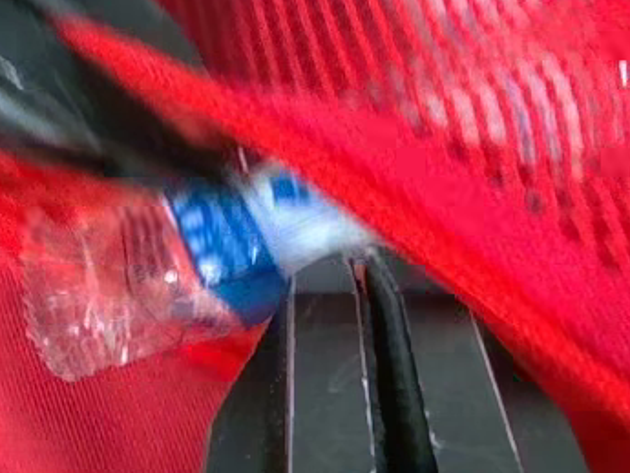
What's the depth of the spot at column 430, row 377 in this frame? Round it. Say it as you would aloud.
Seven centimetres
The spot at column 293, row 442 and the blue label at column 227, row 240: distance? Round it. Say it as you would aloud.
Four centimetres
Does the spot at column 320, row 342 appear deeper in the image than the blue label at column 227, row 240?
No
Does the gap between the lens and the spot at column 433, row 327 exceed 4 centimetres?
Yes
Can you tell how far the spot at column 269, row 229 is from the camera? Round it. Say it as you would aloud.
Ten centimetres
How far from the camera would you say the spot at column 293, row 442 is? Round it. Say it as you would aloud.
Six centimetres
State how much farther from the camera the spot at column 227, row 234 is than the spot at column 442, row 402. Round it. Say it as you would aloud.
Four centimetres
